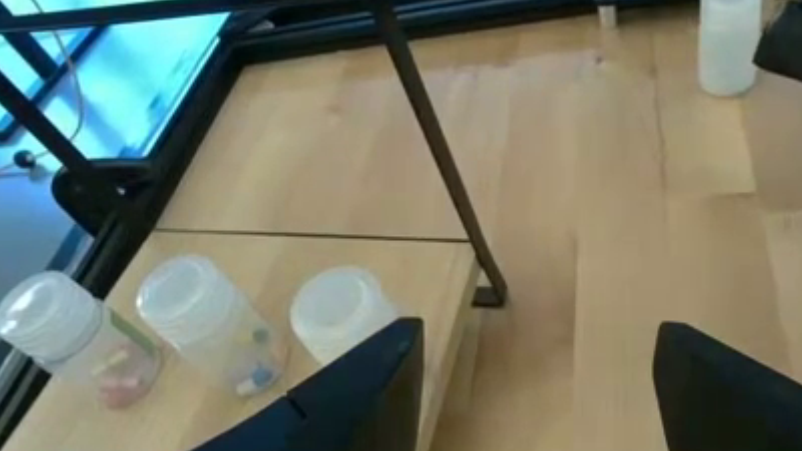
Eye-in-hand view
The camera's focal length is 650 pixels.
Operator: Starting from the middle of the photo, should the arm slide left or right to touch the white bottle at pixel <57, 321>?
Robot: left
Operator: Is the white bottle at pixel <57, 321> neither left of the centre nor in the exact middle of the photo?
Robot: no
